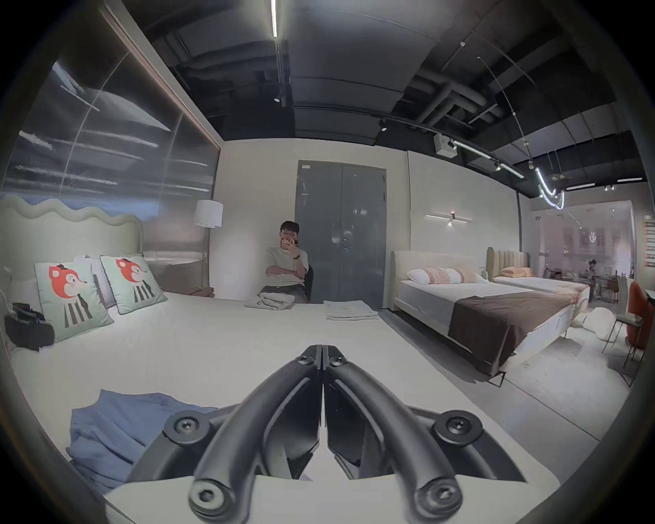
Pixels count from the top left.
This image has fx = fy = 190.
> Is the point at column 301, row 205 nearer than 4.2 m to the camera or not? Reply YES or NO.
YES.
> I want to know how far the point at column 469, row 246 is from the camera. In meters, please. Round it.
3.13 m.
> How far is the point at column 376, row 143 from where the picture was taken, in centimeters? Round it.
292 cm.
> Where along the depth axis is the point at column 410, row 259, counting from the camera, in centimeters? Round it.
283 cm.
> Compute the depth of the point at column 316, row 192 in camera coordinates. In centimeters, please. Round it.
286 cm.
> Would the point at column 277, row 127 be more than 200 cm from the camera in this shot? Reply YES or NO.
YES.
